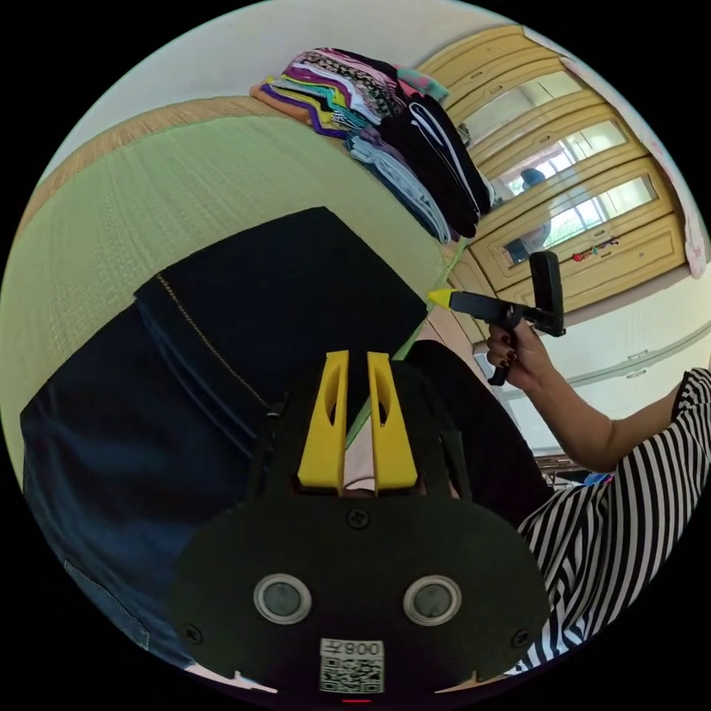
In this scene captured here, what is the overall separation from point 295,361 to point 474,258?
1.689m

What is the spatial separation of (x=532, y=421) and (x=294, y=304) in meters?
3.114

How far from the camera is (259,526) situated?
0.043 meters

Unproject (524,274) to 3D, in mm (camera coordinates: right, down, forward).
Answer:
(1268, -673, 1226)

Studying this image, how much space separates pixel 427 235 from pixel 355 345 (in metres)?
0.522

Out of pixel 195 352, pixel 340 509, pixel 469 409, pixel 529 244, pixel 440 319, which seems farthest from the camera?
pixel 440 319

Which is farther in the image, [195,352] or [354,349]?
[354,349]

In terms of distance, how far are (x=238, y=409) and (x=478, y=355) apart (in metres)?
2.203

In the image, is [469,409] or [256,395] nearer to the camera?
[256,395]

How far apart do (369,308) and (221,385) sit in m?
0.206

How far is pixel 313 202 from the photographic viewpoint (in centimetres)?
33.5

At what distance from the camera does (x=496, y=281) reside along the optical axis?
1.389 metres

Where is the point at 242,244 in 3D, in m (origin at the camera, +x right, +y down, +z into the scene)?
(-0.151, -0.150, 0.218)

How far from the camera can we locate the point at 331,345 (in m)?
0.245

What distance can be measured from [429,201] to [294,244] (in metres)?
0.528

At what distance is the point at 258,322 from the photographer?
21.1 cm

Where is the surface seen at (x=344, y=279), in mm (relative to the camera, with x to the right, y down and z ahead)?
(-23, -114, 276)

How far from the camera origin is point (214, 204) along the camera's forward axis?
224 mm

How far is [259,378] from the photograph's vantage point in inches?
7.78

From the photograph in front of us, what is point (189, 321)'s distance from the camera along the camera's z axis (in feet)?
0.563

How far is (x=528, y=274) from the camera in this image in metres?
1.206

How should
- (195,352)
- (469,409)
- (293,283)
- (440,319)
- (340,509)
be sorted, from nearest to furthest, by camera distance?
(340,509), (195,352), (293,283), (469,409), (440,319)

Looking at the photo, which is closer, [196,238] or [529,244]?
[196,238]
